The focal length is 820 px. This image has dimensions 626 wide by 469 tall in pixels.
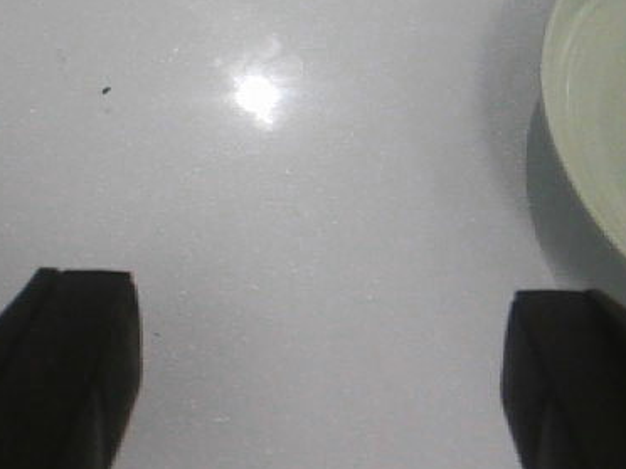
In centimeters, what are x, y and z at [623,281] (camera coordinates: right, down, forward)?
(11.1, 1.7, 29.8)

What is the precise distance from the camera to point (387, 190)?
1.012 feet

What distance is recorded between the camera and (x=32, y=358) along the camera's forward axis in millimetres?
93

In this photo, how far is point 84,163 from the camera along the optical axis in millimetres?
307

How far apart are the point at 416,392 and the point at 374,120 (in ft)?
0.341

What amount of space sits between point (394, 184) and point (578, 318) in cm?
20.8

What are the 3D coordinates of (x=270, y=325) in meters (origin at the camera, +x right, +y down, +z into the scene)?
(-0.015, 0.031, 0.289)

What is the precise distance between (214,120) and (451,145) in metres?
0.092

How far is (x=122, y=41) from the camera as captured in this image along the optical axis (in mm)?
327

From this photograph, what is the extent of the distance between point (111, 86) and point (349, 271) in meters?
0.118

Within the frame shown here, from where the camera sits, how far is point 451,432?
27.9 centimetres

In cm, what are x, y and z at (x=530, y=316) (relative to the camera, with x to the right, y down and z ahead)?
(2.7, 1.0, 10.5)

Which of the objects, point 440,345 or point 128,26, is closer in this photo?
point 440,345

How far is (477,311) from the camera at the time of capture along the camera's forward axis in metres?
0.294

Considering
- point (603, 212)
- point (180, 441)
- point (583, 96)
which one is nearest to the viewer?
point (180, 441)

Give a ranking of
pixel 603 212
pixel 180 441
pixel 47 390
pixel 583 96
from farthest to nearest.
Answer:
pixel 583 96, pixel 603 212, pixel 180 441, pixel 47 390

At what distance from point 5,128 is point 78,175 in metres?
0.035

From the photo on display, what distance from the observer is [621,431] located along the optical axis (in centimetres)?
8.7

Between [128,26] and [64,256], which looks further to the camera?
[128,26]

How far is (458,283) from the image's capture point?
29.7cm

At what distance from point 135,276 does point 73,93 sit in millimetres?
80

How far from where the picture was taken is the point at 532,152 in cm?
31.6

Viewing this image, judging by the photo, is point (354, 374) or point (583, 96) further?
point (583, 96)
